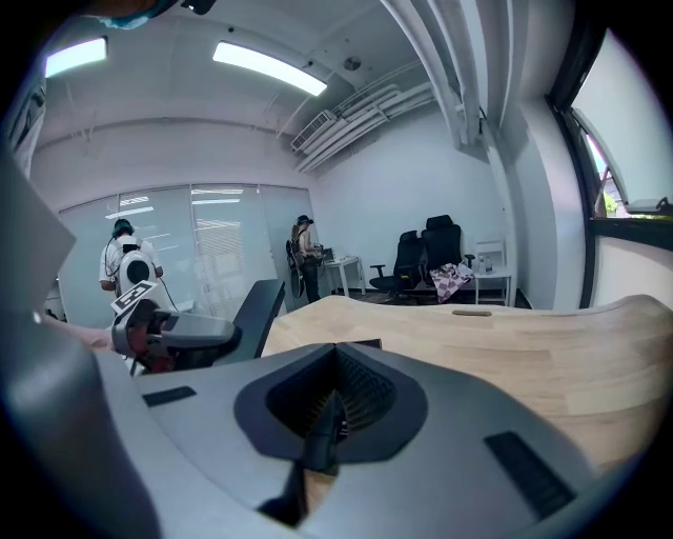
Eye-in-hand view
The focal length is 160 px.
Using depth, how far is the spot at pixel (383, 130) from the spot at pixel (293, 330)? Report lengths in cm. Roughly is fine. Close to 309cm.
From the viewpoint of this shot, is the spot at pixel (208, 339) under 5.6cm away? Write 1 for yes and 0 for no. 0
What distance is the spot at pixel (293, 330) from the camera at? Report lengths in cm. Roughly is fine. Around 55cm.
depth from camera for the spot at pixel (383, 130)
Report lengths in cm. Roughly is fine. The camera is 212cm from the spot at pixel (383, 130).
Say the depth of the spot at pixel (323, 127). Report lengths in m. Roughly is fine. I'd estimate 2.02m.
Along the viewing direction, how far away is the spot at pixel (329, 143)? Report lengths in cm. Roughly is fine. 231cm.
